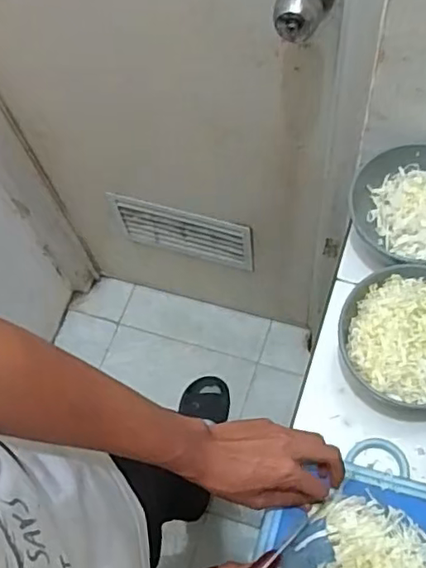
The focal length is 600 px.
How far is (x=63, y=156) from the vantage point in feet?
4.06

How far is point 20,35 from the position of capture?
101.6 centimetres

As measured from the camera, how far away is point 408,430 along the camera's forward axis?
63.4 cm

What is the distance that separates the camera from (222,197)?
46.89 inches

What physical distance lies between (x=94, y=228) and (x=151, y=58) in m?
0.55

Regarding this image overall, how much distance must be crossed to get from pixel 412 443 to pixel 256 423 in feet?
0.63

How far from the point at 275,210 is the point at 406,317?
0.54 metres

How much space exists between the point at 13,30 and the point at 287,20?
1.728 feet

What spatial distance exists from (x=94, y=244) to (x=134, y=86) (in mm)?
558

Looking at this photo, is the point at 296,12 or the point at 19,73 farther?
the point at 19,73

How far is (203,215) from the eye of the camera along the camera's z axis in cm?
124.7

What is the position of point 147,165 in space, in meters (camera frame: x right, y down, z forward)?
(-0.125, -0.228, 1.215)

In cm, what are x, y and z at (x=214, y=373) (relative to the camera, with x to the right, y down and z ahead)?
(0.5, 23.5, 155.2)

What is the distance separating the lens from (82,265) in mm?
1627

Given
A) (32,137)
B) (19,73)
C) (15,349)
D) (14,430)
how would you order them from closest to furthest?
(15,349) < (14,430) < (19,73) < (32,137)

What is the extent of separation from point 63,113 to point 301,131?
46.0 cm

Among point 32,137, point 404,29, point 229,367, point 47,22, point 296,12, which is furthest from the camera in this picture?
point 229,367

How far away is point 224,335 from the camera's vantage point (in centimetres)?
157.2

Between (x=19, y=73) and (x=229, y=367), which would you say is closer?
(x=19, y=73)

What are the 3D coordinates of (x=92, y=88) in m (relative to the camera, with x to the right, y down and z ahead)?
(-0.204, -0.331, 1.086)

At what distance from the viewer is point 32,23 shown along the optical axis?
0.99 m

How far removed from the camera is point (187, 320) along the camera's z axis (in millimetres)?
1604
